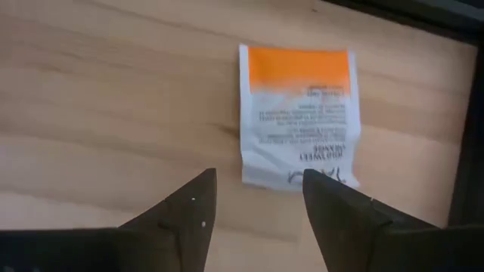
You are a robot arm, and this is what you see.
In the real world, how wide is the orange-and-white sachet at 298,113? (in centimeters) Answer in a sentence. My estimate is 6.8 centimeters.
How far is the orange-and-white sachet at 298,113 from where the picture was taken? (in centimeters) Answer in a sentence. I'd say 13.4 centimeters.
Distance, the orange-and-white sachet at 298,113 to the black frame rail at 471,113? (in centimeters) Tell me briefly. ~11.0 centimeters
